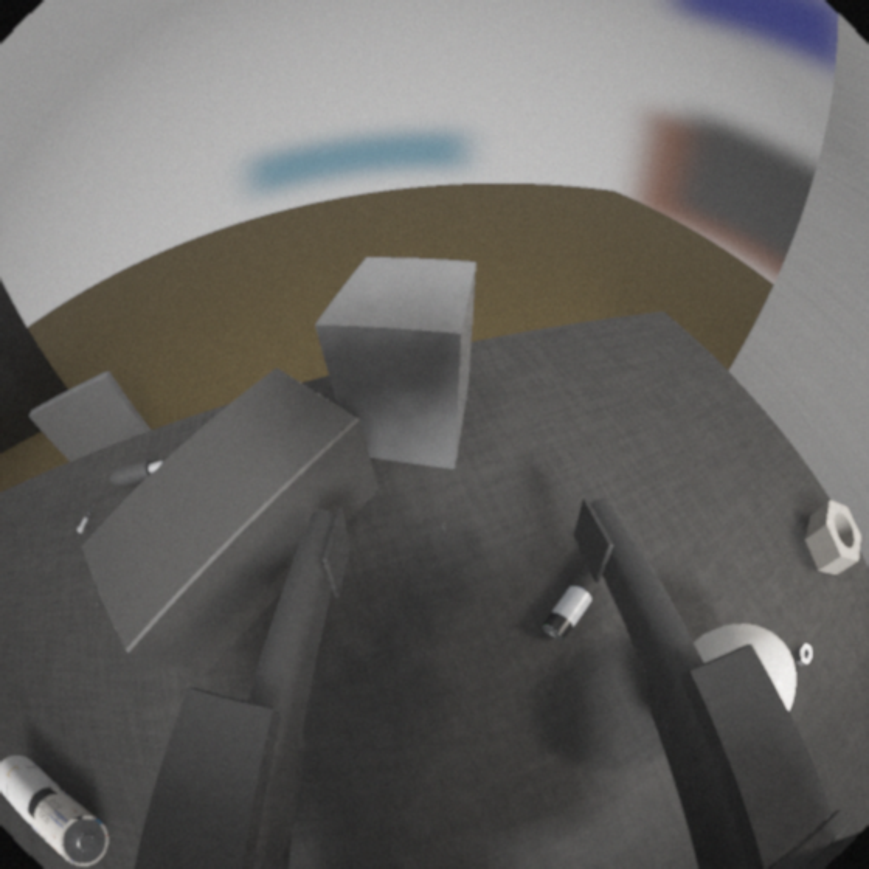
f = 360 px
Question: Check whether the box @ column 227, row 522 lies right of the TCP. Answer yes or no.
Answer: no

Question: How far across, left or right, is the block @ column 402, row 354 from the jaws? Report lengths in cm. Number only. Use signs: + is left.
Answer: +2.0

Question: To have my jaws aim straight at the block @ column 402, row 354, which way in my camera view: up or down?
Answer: up

